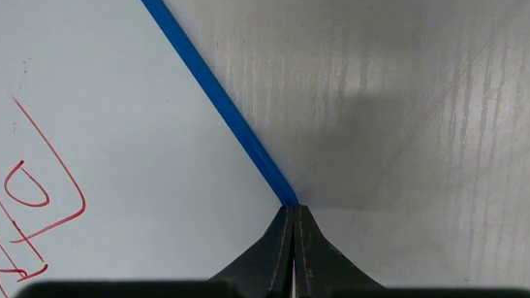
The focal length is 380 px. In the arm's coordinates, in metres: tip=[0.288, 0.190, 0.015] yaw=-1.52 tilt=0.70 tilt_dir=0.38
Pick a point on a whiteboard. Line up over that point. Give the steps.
Whiteboard: at (119, 177)
Going straight down, the gripper lands at: (298, 210)
Gap right in the image ≈ -0.086 m
Gap up in the image ≈ 0.009 m
Image right, in the arm's axes = (cos(yaw), sin(yaw)) = (cos(-1.52), sin(-1.52)) = (0.051, -0.999)
Image up, in the arm's axes = (-sin(yaw), cos(yaw)) = (0.999, 0.051)
Move = gap right × image right + gap up × image up = -0.086 × (0.051, -0.999) + 0.009 × (0.999, 0.051) = (0.005, 0.086) m
New position = tip + move = (0.288, 0.190) + (0.005, 0.086) = (0.293, 0.276) m
Distance to move = √(0.005² + 0.086²) = 0.086 m
Lined up to begin with (within 0.02 m)? 0.086 ≥ 0.02, so no
